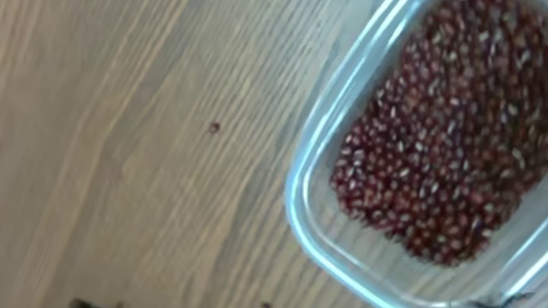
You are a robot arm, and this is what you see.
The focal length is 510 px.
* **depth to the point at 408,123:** 10.1 inches
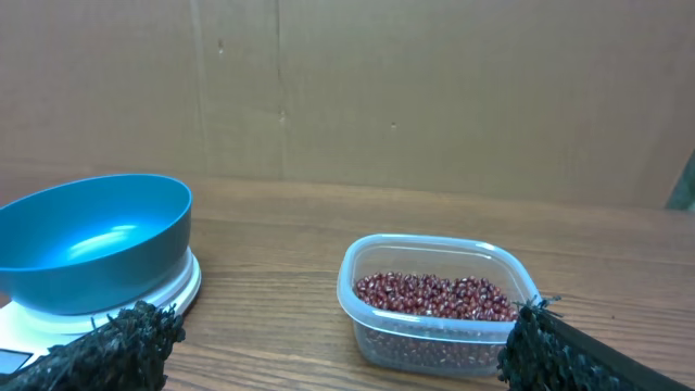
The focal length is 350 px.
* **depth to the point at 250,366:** 11.5 inches
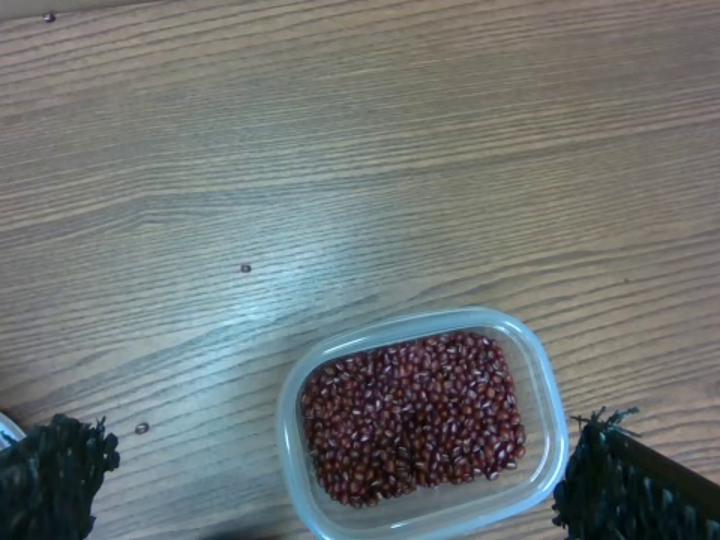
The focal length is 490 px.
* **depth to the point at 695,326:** 14.8 inches
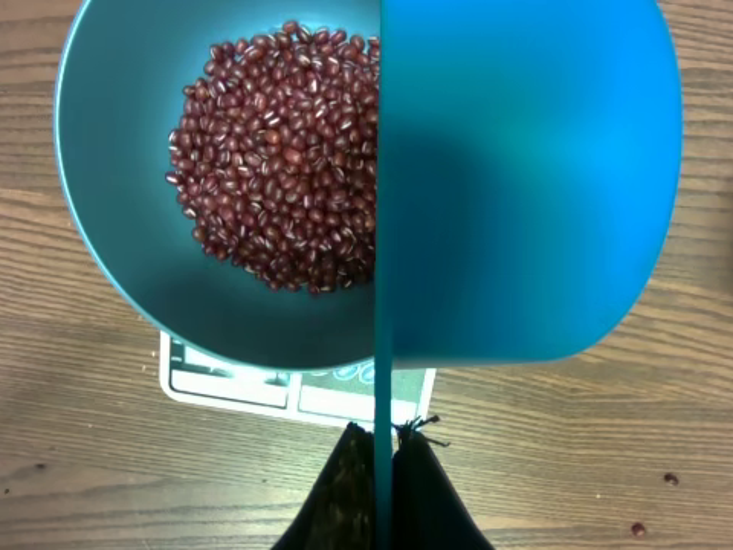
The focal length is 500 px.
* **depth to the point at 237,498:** 12.3 inches
